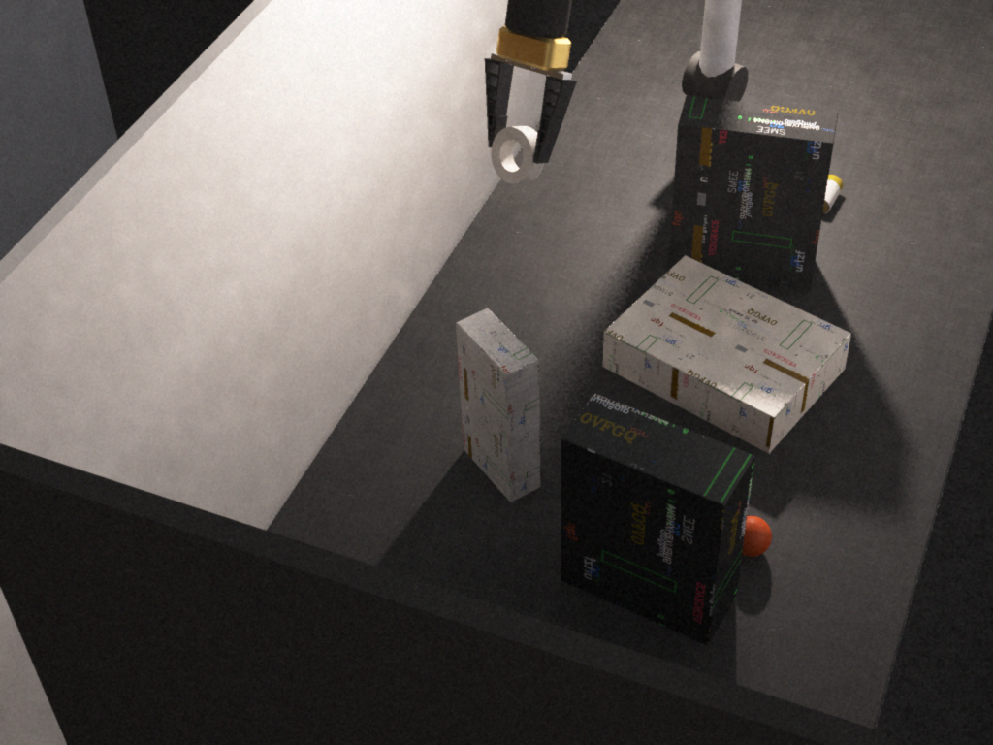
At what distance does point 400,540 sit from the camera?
5.036 ft

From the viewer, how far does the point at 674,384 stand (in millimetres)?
1637

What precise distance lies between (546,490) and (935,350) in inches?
18.81

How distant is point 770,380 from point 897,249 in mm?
334

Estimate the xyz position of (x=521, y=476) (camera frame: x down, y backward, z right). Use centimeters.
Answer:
(10.5, -154.8, 2.5)

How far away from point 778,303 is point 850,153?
0.372 meters

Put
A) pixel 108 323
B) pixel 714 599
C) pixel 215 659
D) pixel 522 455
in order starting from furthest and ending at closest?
pixel 108 323 → pixel 522 455 → pixel 714 599 → pixel 215 659

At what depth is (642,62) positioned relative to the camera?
6.956 ft

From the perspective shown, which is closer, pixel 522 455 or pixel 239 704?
pixel 239 704

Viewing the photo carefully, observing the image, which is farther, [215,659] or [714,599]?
[714,599]

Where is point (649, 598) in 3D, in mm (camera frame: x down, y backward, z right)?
(211, -1434, 143)

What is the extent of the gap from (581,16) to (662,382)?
1.927 m

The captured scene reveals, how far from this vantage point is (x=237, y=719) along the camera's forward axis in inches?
44.93

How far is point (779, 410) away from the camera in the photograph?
157.0 centimetres

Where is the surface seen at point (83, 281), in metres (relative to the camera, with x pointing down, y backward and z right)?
(-0.092, -1.561, -0.421)

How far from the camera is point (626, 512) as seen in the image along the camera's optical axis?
1.368m

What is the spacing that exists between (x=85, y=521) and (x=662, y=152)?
1.131m

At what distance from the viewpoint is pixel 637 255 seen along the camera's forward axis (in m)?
1.833

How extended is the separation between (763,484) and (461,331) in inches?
14.04

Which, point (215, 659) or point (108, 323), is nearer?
point (215, 659)

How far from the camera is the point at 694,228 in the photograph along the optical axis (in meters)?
1.756

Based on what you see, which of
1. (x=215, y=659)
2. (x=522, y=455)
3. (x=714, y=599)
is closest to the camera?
(x=215, y=659)

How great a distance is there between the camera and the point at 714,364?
1.621 meters
